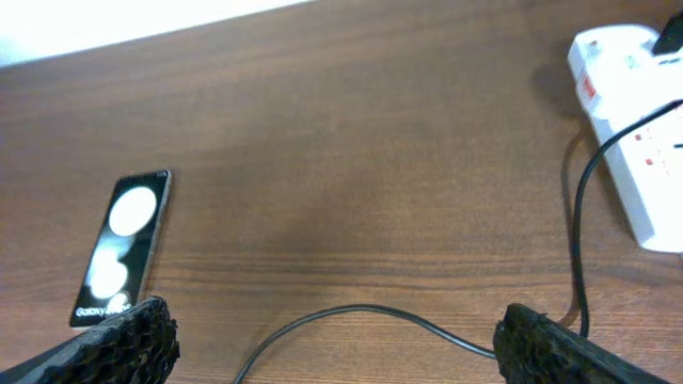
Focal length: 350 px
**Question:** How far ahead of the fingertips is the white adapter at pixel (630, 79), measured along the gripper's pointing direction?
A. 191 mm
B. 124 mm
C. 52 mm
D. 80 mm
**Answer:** A

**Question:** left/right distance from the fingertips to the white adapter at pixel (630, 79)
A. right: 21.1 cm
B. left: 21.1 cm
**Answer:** A

